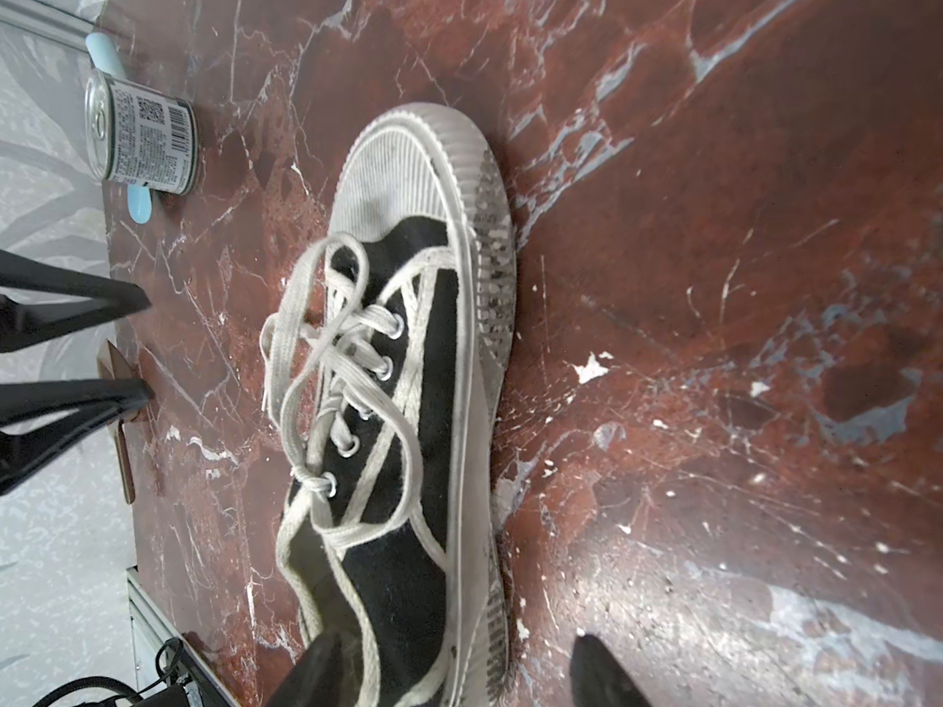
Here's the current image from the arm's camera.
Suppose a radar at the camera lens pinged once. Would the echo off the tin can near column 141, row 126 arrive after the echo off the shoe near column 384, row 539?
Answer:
Yes
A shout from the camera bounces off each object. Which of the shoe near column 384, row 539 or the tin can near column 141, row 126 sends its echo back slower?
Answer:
The tin can
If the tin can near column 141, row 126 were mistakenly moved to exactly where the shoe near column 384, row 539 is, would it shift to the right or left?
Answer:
Right
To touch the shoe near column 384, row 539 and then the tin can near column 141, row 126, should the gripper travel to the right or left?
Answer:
Left
